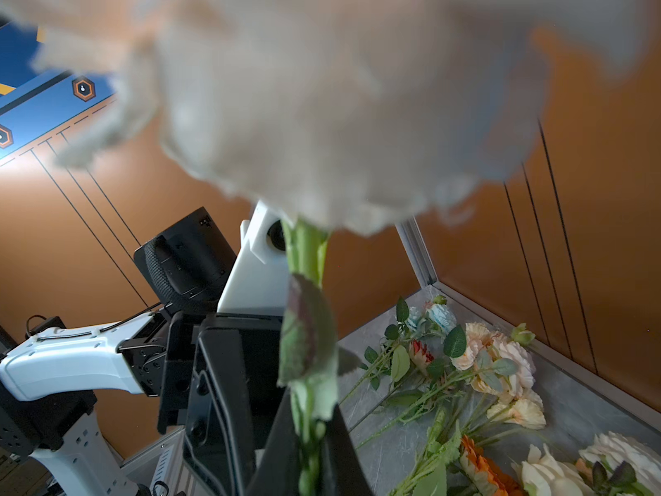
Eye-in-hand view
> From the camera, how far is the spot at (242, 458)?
Looks like 0.101 m.
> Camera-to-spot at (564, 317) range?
Around 0.476 m.
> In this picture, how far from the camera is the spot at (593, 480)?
0.329 m from the camera.
